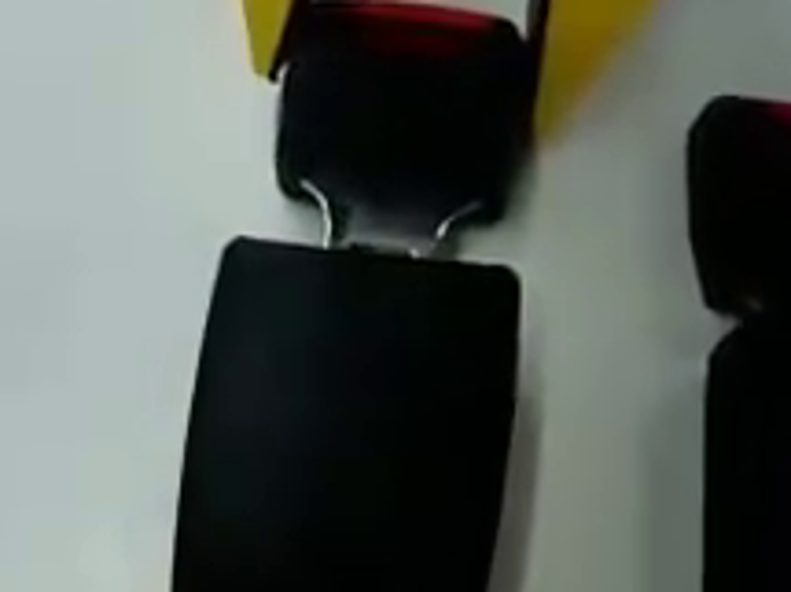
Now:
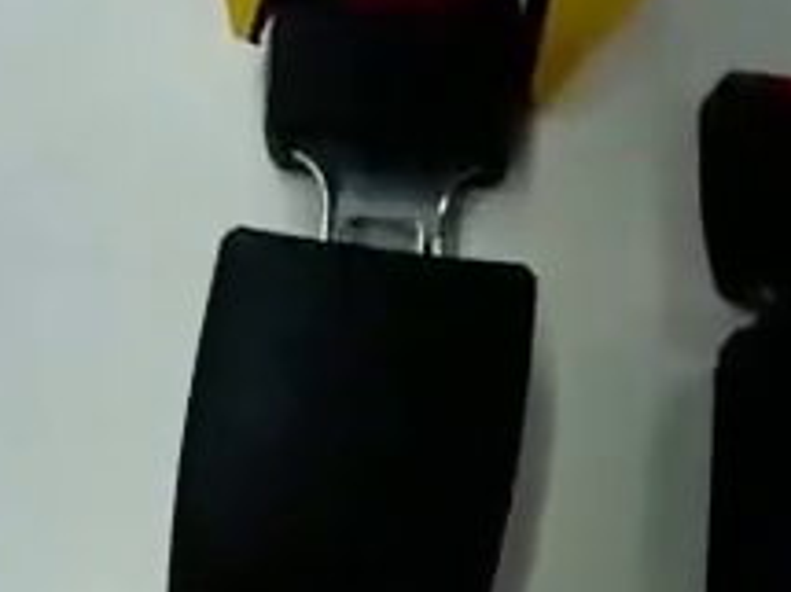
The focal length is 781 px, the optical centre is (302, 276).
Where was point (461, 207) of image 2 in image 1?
[460, 238]
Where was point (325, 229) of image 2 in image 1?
[326, 244]
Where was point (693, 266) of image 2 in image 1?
[682, 281]
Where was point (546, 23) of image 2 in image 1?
[544, 60]
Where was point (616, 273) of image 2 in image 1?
[609, 289]
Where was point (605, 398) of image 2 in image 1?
[600, 406]
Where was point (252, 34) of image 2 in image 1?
[270, 72]
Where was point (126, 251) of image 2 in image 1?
[144, 267]
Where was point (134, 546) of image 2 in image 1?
[144, 544]
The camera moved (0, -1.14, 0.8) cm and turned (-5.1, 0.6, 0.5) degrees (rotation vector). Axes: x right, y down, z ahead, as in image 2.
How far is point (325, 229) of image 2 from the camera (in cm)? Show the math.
In image 1: (326, 244)
Lens distortion: small
Corrected for the turn = (326, 244) rotated by (5.1, -0.6, -0.5) degrees = (317, 174)
Shift in y = 174 - 229 = -55 px
Pixels from centre = 174 - 276 = -102 px
Depth = (focal length * move down - pixels from centre * move ahead) / shift = (781 * (-1.14) - (-102) * 0.8) / (-55) = (-890.34 - (-81.6)) / (-55) = -808.74 / (-55) = 14.7 cm
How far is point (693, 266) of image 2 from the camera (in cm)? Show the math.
In image 1: (682, 281)
Lens distortion: too large to triangulate
Depth ~ 15.1 cm
